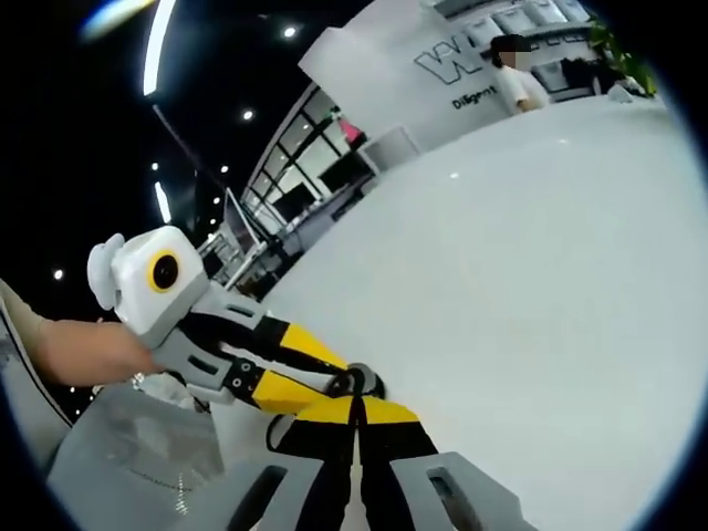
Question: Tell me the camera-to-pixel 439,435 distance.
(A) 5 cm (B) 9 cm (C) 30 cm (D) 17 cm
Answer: (B)

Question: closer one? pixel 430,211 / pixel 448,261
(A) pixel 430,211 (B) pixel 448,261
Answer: (B)

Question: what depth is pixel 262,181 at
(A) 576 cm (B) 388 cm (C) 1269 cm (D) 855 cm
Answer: (B)

